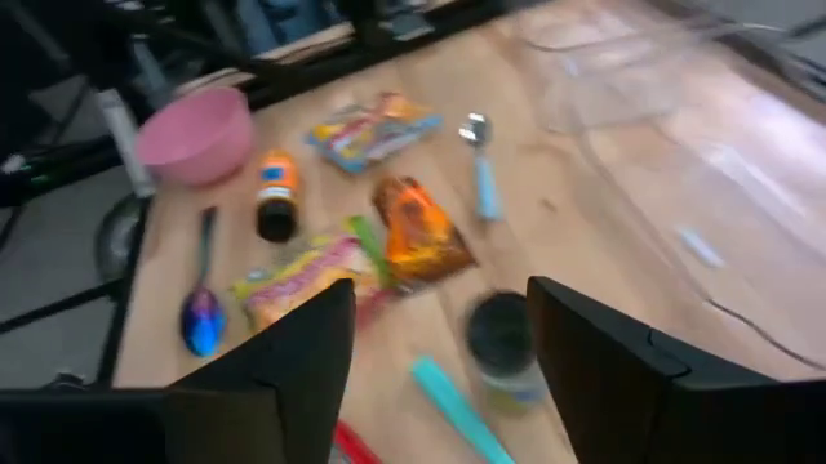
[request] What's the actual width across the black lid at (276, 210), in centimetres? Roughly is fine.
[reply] 4 cm
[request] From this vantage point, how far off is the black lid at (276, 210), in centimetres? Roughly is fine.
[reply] 43 cm
